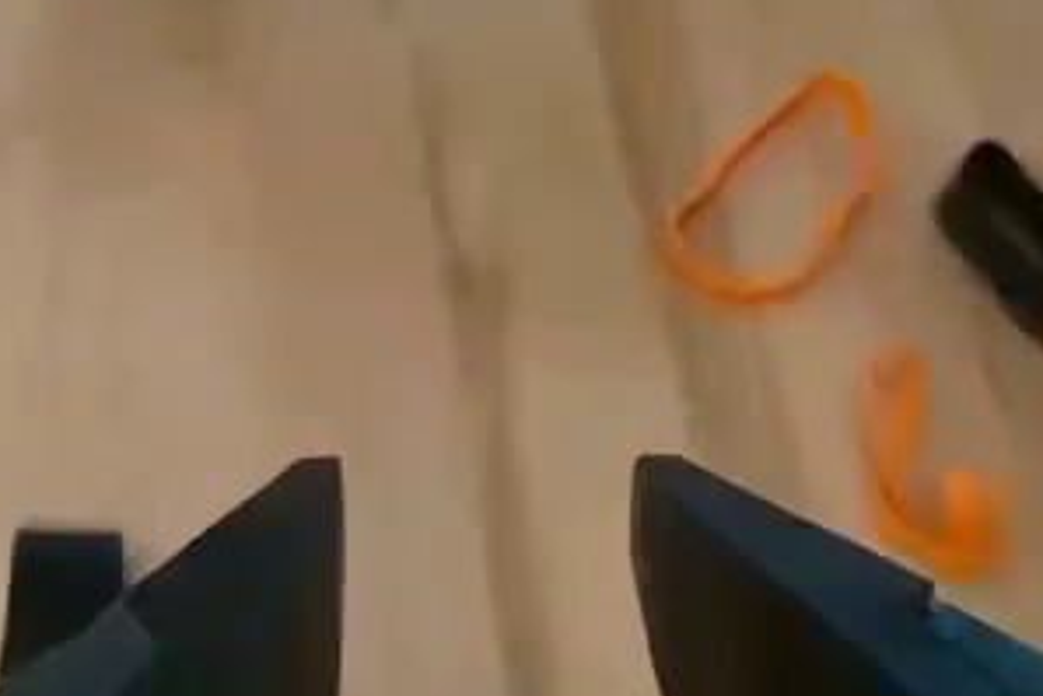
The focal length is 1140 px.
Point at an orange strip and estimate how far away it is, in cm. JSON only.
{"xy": [743, 288], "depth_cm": 26.3}
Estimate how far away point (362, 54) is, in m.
0.296
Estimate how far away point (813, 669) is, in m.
0.071
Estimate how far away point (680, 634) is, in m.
0.093
